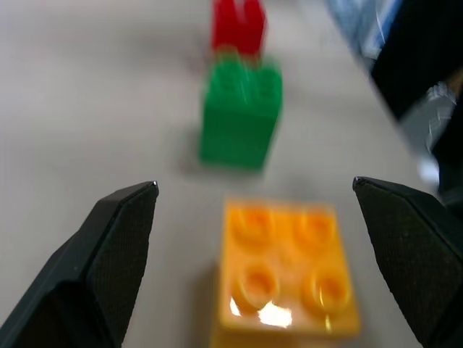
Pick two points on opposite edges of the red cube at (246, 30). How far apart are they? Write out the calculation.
True size: about 3.1 cm
Endpoints: (213, 29), (266, 31)
Size in pixels = sqrt((266 - 213)^2 + (31 - 29)^2) = 53 px
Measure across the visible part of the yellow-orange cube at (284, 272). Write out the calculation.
True size: about 3.4 cm
Endpoints: (220, 272), (349, 272)
Size in pixels = 349 - 220 = 129 px
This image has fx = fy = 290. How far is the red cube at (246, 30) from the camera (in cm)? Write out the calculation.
Depth = focal length * true size / size in pixels = 290 * 3.1 / 53 = 17.0 cm
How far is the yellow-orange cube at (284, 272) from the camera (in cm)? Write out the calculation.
Depth = focal length * true size / size in pixels = 290 * 3.4 / 129 = 7.6 cm
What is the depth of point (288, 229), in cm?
8.6
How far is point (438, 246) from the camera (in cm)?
6.1
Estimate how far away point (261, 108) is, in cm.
11.7
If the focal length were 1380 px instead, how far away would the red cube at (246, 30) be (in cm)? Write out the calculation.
Depth = focal length * true size / size in pixels = 1380 * 3.1 / 53 = 80.7 cm
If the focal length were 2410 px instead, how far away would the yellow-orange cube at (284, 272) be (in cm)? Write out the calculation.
Depth = focal length * true size / size in pixels = 2410 * 3.4 / 129 = 63.5 cm
